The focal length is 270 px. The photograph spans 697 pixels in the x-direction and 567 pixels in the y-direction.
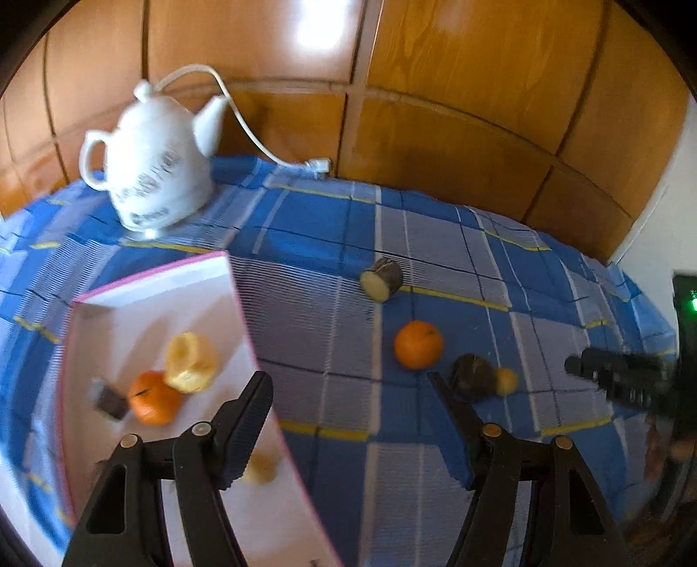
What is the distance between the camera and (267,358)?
0.206 m

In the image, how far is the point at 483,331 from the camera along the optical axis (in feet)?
0.864

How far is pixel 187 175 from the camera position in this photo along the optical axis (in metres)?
0.253

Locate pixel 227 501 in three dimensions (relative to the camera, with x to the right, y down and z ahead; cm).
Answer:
(-8.0, 13.3, 13.0)

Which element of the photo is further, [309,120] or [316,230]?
[309,120]

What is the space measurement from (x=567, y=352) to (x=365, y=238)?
31.4cm

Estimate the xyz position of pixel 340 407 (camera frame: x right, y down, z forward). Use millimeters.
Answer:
(-5, 79, 192)

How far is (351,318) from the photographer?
246 millimetres

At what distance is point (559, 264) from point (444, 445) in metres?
0.455

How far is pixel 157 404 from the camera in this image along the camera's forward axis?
0.135m

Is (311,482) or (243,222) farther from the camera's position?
(243,222)

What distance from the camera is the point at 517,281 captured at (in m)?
0.327

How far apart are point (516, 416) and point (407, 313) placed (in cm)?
15.5

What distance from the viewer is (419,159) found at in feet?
1.296

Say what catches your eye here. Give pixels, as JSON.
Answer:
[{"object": "pink-rimmed tray", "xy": [235, 314]}]

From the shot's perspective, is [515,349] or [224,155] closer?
[515,349]

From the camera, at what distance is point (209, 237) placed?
0.914 ft

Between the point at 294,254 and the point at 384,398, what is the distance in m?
0.173
